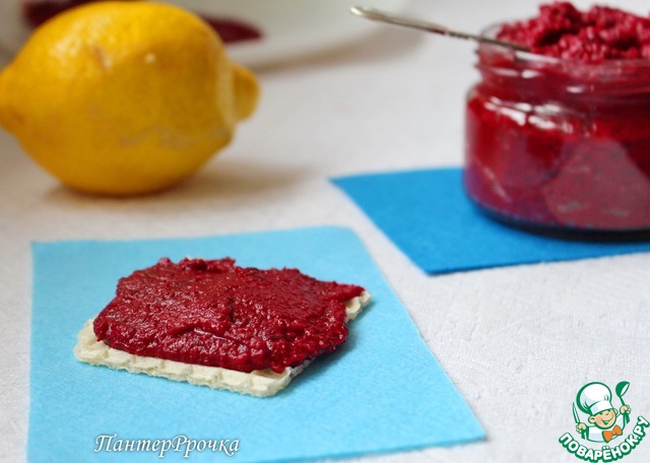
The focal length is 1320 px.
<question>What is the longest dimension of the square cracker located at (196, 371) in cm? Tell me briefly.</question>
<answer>Judging from the image, the square cracker located at (196, 371) is about 8.3 centimetres long.</answer>
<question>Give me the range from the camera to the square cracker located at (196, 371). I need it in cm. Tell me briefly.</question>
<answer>The camera is separated from the square cracker located at (196, 371) by 37.5 centimetres.</answer>
